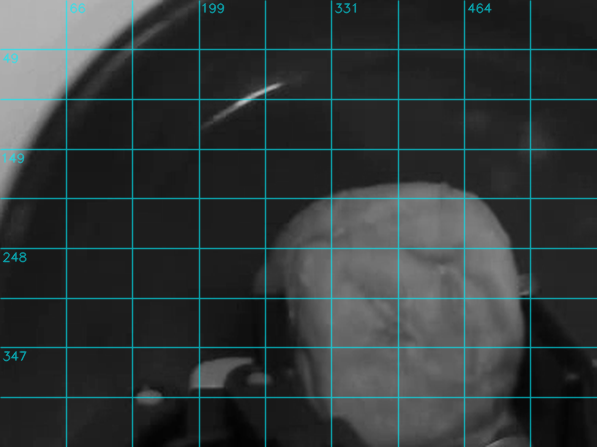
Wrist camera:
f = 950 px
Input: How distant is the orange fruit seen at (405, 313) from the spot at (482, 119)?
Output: 4 inches.
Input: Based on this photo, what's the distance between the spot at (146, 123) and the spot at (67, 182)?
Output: 1 inch.
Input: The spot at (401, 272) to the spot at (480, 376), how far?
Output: 1 inch.
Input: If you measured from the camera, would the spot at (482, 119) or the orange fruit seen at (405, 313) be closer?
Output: The orange fruit seen at (405, 313).
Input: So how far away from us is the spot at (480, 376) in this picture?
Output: 7 inches.
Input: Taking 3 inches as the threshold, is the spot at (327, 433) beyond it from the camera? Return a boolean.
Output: True
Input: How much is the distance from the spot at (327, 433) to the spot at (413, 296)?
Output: 2 inches.
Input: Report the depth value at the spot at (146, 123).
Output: 10 inches.
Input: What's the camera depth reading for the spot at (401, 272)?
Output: 7 inches.
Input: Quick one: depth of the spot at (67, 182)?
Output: 10 inches.
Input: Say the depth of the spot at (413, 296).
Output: 7 inches.
